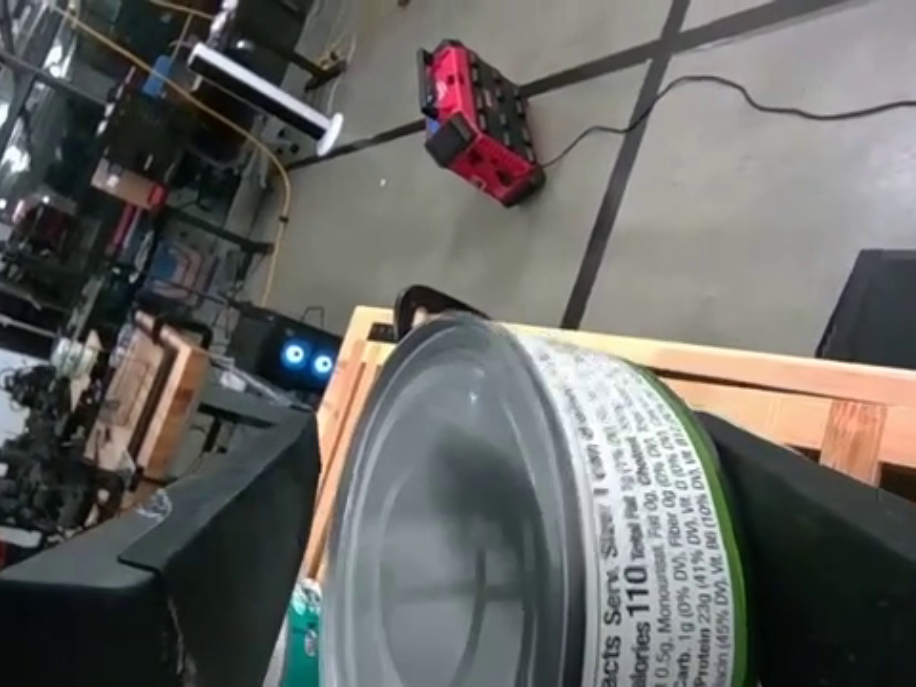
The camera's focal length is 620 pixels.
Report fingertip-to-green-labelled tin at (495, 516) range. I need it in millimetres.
20
